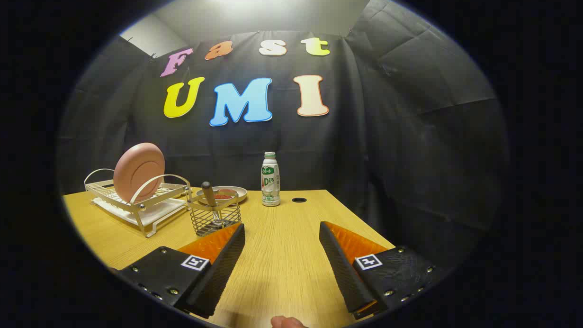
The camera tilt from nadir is 87°.
